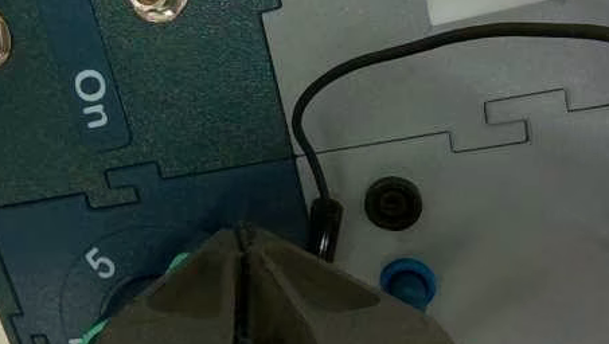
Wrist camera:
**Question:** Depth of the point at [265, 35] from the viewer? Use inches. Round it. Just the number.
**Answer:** 6

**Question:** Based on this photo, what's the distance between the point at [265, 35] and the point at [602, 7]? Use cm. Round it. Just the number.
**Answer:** 7

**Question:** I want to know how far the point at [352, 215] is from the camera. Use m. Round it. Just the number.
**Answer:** 0.15

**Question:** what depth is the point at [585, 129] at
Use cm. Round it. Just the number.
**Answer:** 14

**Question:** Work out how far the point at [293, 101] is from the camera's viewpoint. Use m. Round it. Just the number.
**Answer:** 0.14

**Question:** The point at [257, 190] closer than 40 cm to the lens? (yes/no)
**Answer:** yes

